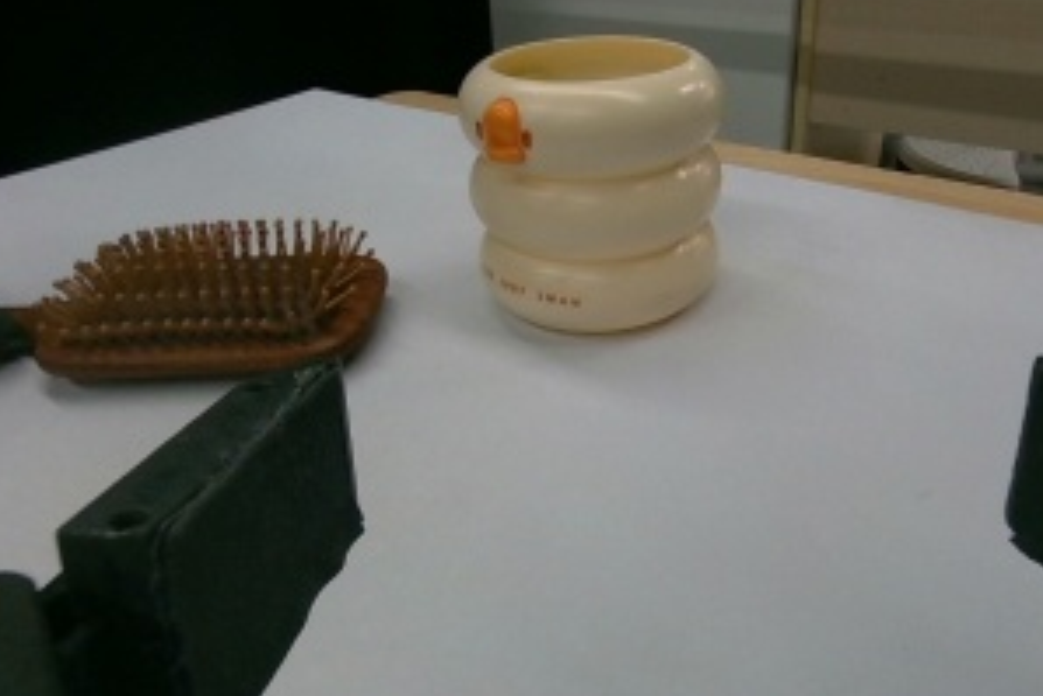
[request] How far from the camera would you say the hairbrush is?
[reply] Roughly 29.1 centimeters from the viewpoint.
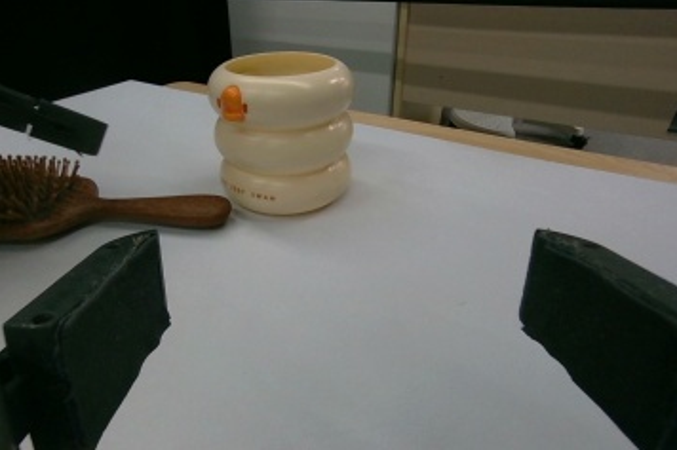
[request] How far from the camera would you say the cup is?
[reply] Roughly 25.5 centimeters from the viewpoint.
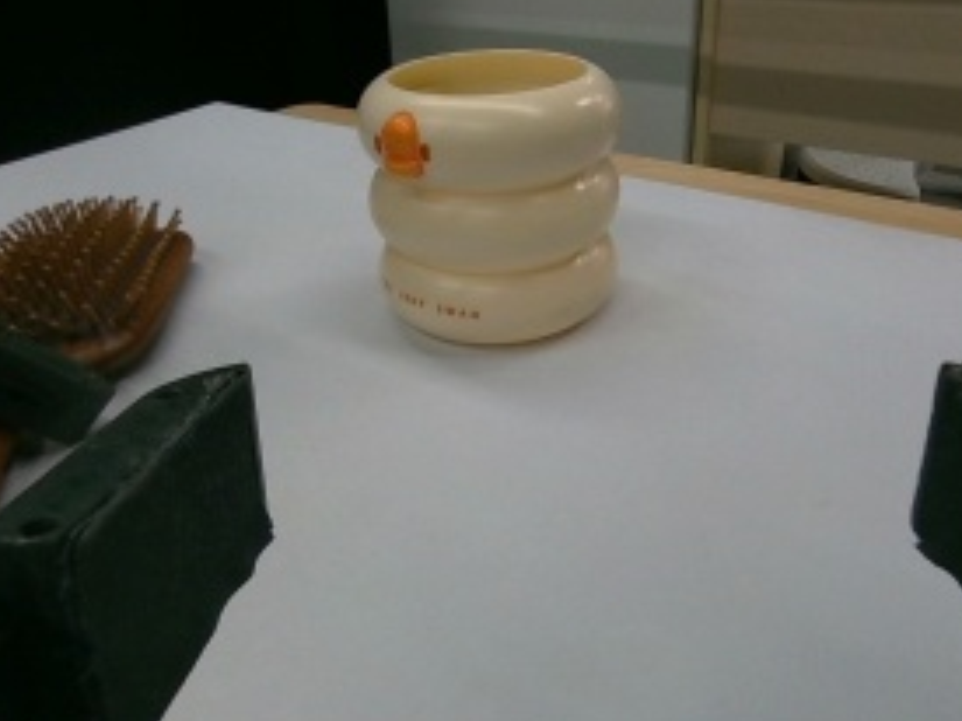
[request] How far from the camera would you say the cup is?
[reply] Roughly 26.0 centimeters from the viewpoint.
